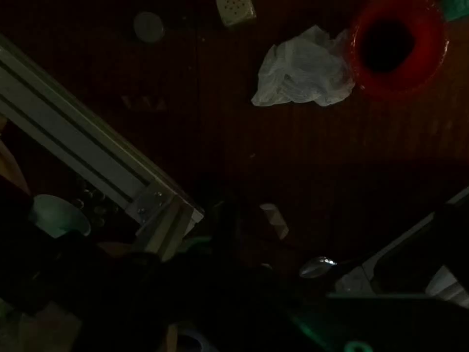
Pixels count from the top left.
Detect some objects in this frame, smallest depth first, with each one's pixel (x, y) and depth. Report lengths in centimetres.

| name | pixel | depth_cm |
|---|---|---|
| red plastic cup | [423, 19] | 52.7 |
| round gray lid | [148, 27] | 53.0 |
| crumpled white tissue | [310, 66] | 55.8 |
| metal spoon | [317, 267] | 67.9 |

